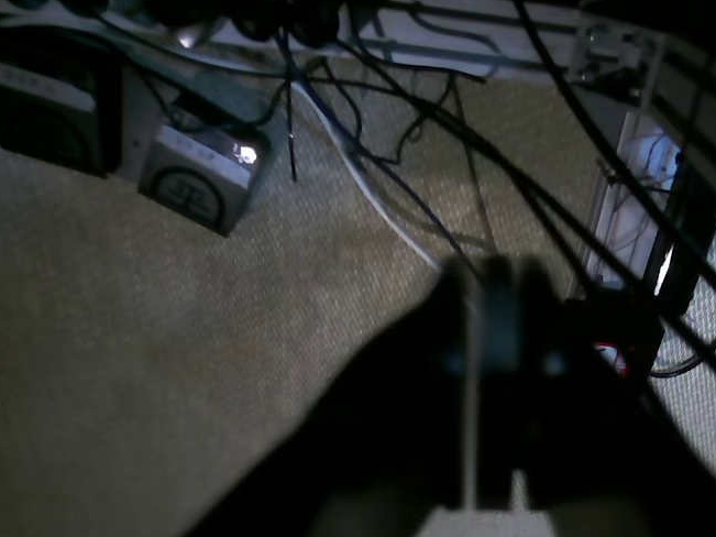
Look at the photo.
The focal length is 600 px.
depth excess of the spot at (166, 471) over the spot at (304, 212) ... 13.4 cm.
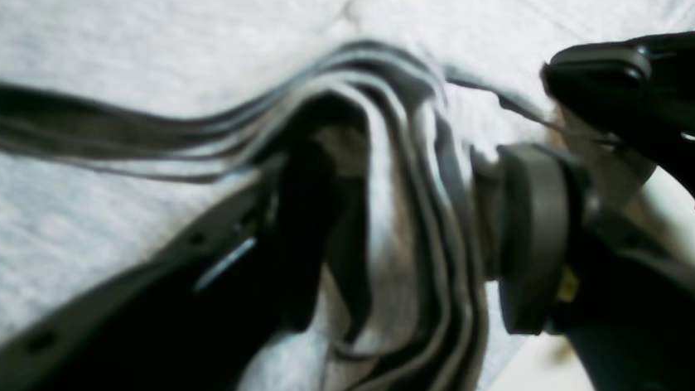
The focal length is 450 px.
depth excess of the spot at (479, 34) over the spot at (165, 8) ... 2.6 cm.
